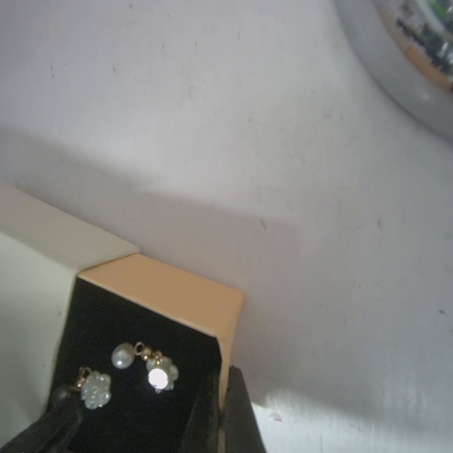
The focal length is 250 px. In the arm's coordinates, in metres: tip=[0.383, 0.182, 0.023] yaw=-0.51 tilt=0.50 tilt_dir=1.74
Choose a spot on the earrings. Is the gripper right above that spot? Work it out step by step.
Earrings: at (158, 376)
Where the gripper would land: (217, 360)
Offset right in the image ≈ -0.017 m
Offset up in the image ≈ 0.002 m
Image right, in the arm's axes = (cos(yaw), sin(yaw)) = (cos(-0.51), sin(-0.51)) = (0.873, -0.488)
Image up, in the arm's axes = (-sin(yaw), cos(yaw)) = (0.488, 0.873)
Move = offset right · image right + offset up · image up = -0.017 · (0.873, -0.488) + 0.002 · (0.488, 0.873) = (-0.014, 0.010) m
Target = tip + move = (0.383, 0.182) + (-0.014, 0.010) = (0.369, 0.192) m
Length of the move = √((-0.014)² + 0.010²) = 0.017 m
Lined up (within 0.02 m)? 0.017 < 0.02, so yes
